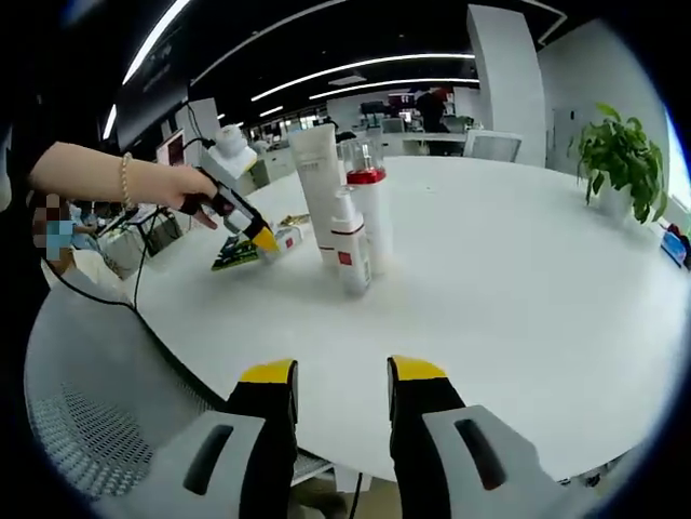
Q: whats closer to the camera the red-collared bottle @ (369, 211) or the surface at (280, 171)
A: red-collared bottle @ (369, 211)
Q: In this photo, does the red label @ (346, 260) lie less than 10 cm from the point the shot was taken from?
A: no
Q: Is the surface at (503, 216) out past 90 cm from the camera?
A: no
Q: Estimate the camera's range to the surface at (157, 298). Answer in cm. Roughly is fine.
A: 34
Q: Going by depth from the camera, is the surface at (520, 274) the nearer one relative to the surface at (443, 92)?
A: yes
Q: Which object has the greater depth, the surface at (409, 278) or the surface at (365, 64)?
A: surface at (365, 64)
